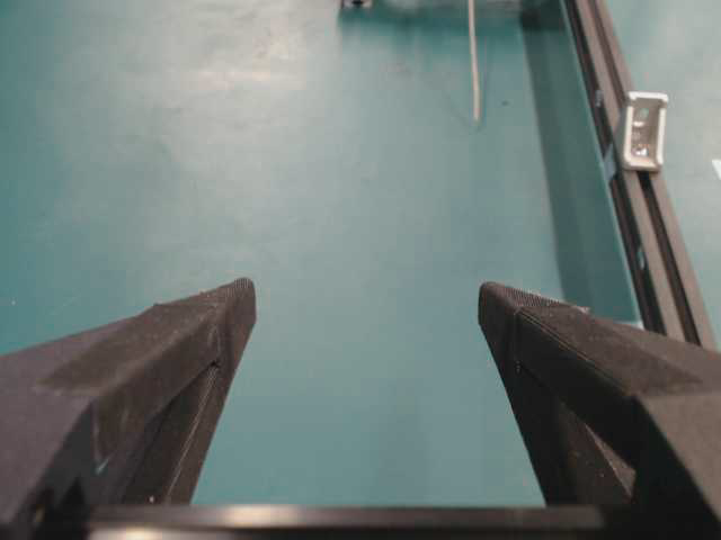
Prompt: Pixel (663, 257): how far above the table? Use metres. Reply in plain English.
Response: Its height is 0.026 metres.

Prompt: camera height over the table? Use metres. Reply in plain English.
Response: It's 0.272 metres up.

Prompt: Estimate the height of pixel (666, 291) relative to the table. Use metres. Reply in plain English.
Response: Its height is 0.026 metres.

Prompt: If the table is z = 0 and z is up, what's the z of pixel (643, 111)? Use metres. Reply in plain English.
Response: It's 0.058 metres up.

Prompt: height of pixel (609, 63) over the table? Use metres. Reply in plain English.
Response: It's 0.035 metres up.

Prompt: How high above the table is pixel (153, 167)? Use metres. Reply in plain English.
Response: Its height is 0.000 metres.

